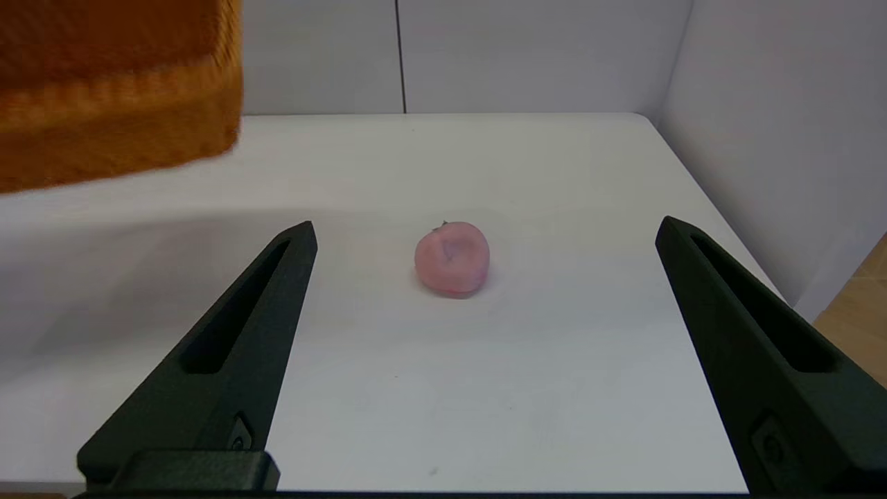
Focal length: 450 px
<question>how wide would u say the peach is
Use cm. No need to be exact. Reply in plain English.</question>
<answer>The peach: about 6 cm.</answer>
